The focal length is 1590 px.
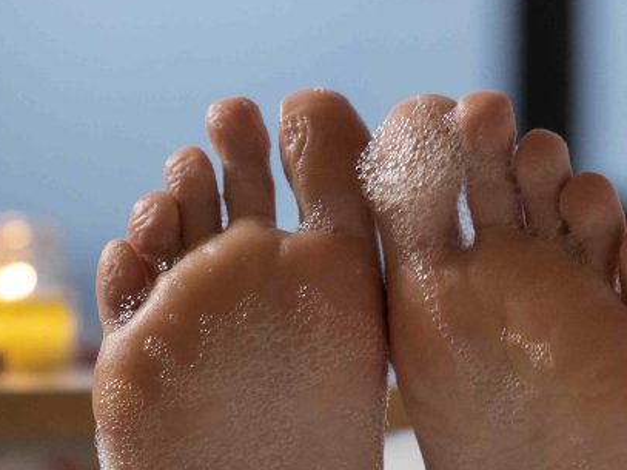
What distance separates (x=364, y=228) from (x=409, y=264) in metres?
0.03

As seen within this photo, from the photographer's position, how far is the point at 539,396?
0.66m

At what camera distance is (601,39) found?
2.93 m

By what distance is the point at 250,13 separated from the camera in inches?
121

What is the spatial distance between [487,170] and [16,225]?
80 cm

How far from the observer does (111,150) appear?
9.91 feet

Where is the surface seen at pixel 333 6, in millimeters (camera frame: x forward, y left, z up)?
(3049, -39, 435)

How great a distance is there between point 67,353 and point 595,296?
0.78m

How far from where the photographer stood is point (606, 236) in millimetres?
732

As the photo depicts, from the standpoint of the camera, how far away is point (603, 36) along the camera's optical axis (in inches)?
115

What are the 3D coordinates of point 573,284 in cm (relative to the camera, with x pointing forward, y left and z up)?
(70, -12, -2)

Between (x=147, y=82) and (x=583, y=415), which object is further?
(x=147, y=82)

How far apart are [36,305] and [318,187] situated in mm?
686

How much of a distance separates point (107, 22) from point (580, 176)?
2439 mm

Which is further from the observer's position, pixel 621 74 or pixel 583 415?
pixel 621 74

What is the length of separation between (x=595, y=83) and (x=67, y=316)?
1.74 meters

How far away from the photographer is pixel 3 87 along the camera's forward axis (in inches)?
121

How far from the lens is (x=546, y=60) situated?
2.92m

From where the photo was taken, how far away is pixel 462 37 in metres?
2.98

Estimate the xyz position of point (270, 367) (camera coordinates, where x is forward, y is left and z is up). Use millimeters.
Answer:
(676, 18, -56)

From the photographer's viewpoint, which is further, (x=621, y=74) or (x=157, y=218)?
(x=621, y=74)
